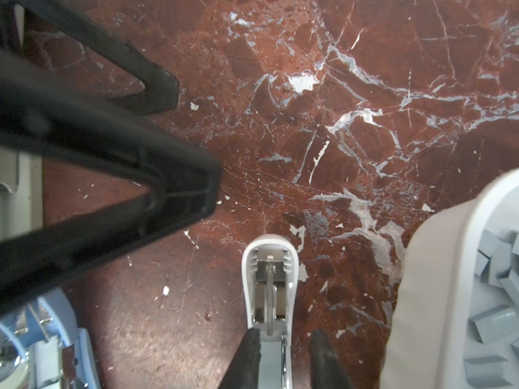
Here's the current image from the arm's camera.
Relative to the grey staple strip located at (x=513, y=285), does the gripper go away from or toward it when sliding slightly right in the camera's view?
Toward
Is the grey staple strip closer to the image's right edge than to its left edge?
Yes
